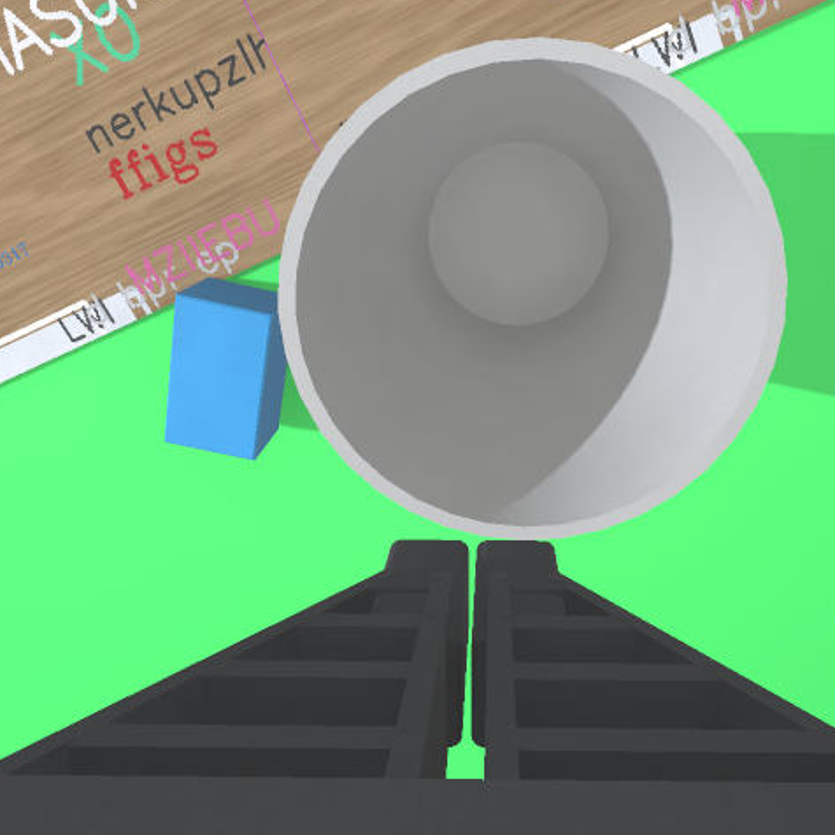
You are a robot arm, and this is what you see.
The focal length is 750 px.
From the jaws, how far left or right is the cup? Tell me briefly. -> For the cup: 0.015 m to the right.
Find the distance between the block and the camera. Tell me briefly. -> Approximately 0.222 m.
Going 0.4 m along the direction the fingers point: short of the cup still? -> no
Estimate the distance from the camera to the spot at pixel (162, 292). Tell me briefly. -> Looks like 0.242 m.
